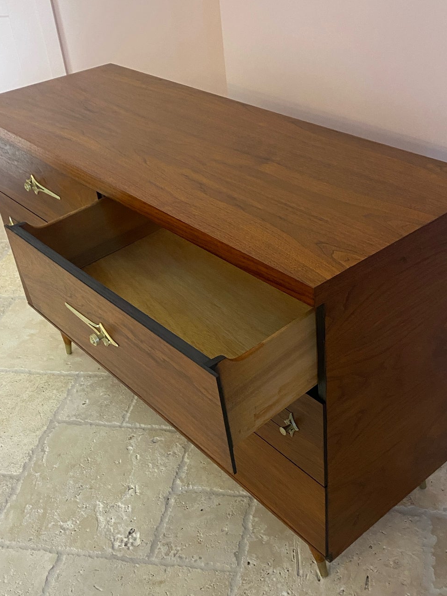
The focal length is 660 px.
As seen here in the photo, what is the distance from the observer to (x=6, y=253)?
2.37 meters

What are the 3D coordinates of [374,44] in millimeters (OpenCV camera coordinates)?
(290, -487, 1284)

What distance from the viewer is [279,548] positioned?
4.13 feet

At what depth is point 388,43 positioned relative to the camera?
1.25m

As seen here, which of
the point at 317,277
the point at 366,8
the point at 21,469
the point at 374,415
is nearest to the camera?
the point at 317,277

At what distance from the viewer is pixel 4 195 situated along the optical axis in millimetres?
1693

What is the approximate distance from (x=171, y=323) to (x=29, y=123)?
0.59m

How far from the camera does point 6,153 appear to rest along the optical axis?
1.55 meters

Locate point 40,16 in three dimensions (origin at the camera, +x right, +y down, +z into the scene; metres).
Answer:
(-0.58, -0.90, 2.16)

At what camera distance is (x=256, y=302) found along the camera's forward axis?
1204 mm

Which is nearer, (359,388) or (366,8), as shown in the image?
(359,388)

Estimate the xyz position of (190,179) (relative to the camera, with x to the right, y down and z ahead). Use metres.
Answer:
(-0.06, -0.20, 1.13)

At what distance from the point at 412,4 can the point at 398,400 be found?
0.69 m

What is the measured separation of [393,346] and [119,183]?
0.53 meters

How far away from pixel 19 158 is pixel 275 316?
731 mm

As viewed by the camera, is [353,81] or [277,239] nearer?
[277,239]

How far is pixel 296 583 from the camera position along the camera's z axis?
119 cm

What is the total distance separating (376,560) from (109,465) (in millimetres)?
614

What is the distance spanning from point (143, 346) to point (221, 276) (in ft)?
1.06

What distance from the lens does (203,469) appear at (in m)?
1.45

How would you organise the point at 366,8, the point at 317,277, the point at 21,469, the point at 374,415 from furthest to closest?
the point at 21,469 → the point at 366,8 → the point at 374,415 → the point at 317,277

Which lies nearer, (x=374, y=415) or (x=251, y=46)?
(x=374, y=415)
